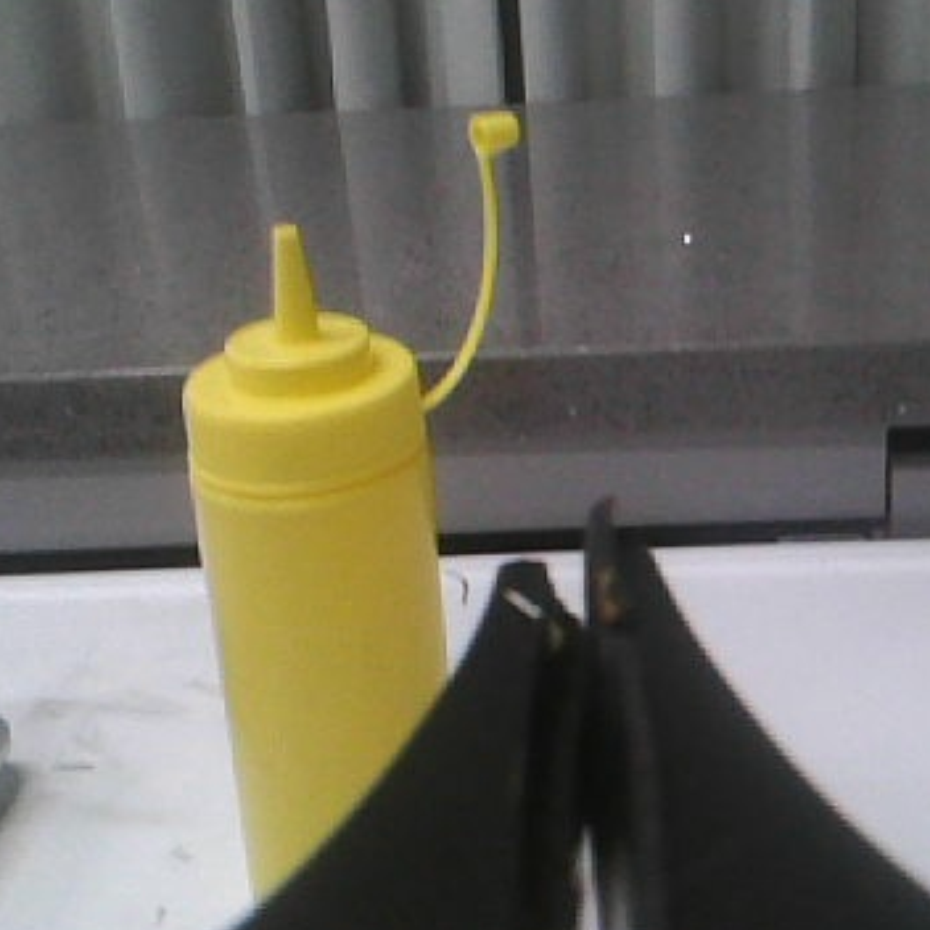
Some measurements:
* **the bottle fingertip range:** 0.211 meters
